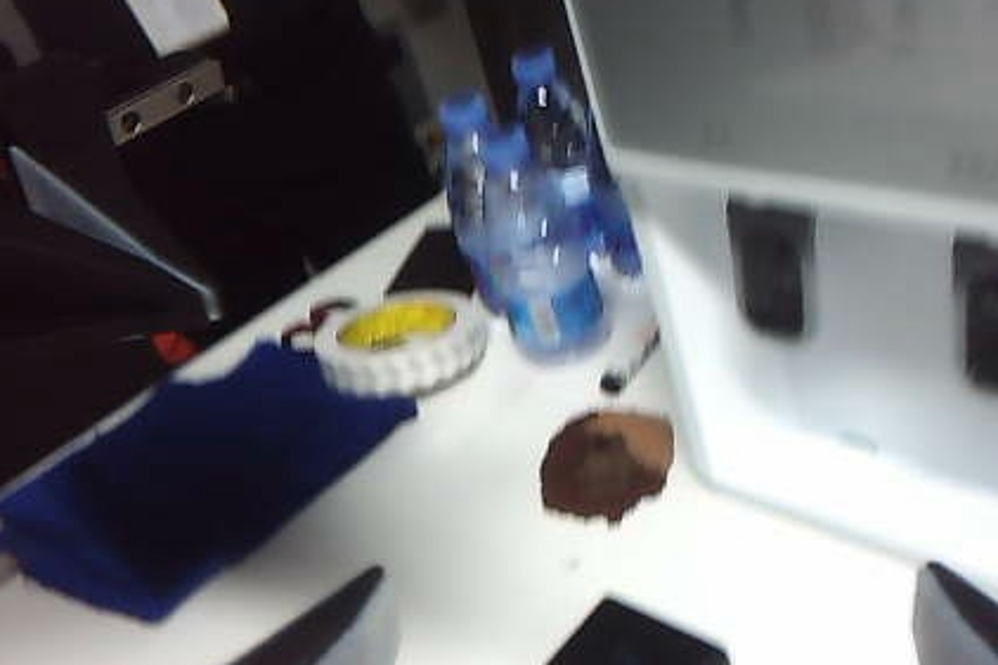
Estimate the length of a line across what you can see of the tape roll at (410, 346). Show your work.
Actual span ≈ 11.4 cm
Edges: (315, 343), (485, 343)
Span in the image = 485 - 315 = 170 px
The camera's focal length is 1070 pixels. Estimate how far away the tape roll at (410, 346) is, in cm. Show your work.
Depth = focal length · actual span / span in the image = 1070 · 11.4 / 170 = 71.8 cm
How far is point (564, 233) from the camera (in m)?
0.684
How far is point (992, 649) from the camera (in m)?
0.086
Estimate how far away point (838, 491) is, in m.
0.543
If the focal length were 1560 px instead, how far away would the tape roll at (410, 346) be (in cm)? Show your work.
Depth = focal length · actual span / span in the image = 1560 · 11.4 / 170 = 104.6 cm
